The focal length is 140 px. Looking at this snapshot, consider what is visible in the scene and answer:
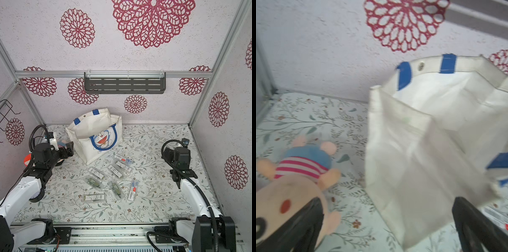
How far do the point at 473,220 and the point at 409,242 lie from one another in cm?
21.9

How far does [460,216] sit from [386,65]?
423 millimetres

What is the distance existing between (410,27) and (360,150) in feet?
1.096

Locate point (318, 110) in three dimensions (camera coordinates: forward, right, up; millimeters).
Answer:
(438, -187, 45)

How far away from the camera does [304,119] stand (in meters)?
0.407

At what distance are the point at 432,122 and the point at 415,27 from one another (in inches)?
13.34

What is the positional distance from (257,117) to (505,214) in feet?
2.146

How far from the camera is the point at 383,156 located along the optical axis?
8.75 inches

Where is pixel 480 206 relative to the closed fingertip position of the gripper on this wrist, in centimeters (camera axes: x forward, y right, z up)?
(1.1, 7.1, -1.0)

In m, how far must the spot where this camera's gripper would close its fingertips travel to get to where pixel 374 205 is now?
0.222

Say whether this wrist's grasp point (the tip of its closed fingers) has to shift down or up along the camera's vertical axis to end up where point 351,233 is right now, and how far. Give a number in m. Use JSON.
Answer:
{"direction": "down", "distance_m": 0.128}

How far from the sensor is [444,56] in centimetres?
26.2

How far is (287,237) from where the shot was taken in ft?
0.219

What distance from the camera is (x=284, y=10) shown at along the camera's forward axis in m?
0.353

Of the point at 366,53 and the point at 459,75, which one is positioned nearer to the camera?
the point at 459,75

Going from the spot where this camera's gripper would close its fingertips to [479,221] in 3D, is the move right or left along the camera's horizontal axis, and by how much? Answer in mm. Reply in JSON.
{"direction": "right", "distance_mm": 41}

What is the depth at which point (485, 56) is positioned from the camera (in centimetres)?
40.1

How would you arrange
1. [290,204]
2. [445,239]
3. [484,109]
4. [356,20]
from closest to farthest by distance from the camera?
[290,204] < [445,239] < [484,109] < [356,20]

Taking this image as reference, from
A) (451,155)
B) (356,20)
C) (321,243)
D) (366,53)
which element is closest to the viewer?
(451,155)

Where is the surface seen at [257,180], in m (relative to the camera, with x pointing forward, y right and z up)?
(0.293, -0.241, -0.099)

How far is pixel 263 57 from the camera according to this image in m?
0.425

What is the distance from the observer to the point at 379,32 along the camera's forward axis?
37.9 centimetres

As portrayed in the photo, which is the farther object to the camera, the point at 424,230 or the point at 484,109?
the point at 484,109

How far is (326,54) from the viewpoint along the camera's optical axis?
42.1cm

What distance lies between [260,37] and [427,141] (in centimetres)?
50.2

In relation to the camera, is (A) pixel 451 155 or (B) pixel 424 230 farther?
(B) pixel 424 230

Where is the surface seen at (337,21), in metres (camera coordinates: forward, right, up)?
(0.365, -0.112, 0.249)
